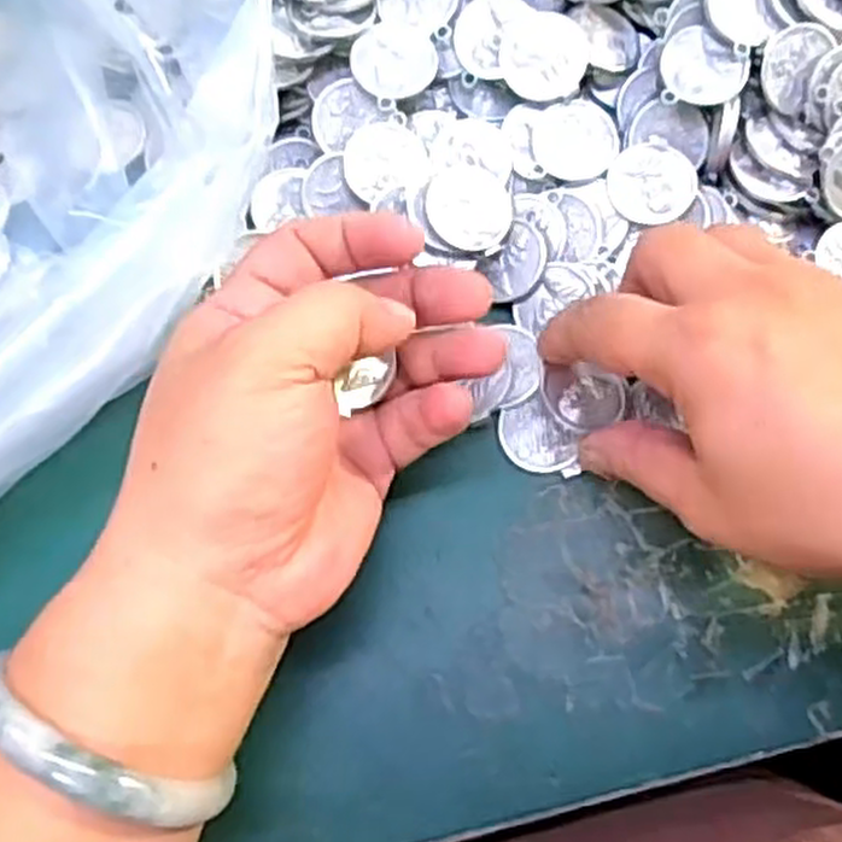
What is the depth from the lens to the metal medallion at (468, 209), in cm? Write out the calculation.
Edge pixels: (468, 164), (468, 253)
Actual span across the line of sight ≈ 3.0 cm
Span in pixels = 253 - 164 = 89 px
Focal length ≈ 930 px
Depth = focal length × actual span / span in pixels = 930 × 3.0 / 89 = 31.3 cm
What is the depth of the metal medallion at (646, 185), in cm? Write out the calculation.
Edge pixels: (605, 182), (699, 182)
Actual span across the line of sight ≈ 3.2 cm
Span in pixels = 699 - 605 = 94 px
Depth = focal length × actual span / span in pixels = 930 × 3.2 / 94 = 31.7 cm
